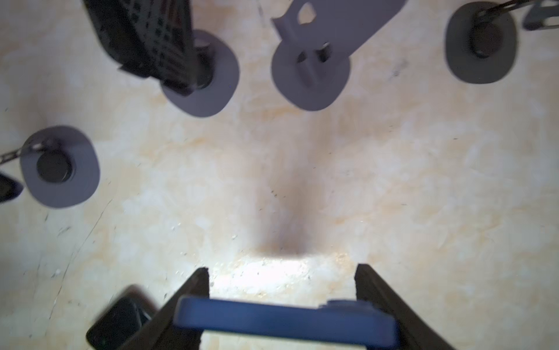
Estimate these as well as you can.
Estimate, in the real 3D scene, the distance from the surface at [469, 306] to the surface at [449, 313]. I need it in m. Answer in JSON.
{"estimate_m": 0.025}
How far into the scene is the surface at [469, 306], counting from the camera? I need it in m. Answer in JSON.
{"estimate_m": 0.233}
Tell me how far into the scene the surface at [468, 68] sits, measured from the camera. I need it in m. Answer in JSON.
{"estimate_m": 0.217}
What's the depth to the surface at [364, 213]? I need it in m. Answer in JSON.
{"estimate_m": 0.224}
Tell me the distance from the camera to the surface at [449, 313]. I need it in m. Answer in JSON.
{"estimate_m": 0.233}
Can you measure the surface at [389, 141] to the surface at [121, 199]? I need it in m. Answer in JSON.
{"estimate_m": 0.305}
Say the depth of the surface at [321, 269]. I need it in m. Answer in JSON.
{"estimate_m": 0.226}
